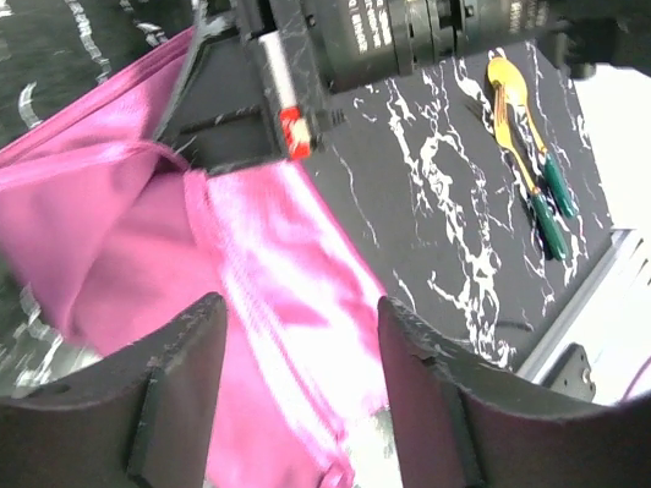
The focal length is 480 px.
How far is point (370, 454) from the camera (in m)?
0.333
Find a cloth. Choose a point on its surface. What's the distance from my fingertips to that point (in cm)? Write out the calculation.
Where the fingertips would meet: pixel (305, 307), depth ≈ 14.9 cm
Cloth: pixel (118, 235), depth ≈ 23.0 cm
Forward = object depth − fingertip depth = 23.0 − 14.9 = 8.1 cm
Right of the fingertips ≈ -9.1 cm
Down from the fingertips ≈ -2.4 cm
Total distance = √(forward² + right² + down²) = √(8.1² + (-9.1)² + (-2.4)²) = 12.4 cm
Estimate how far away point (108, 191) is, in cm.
22.0
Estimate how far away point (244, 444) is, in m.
0.267
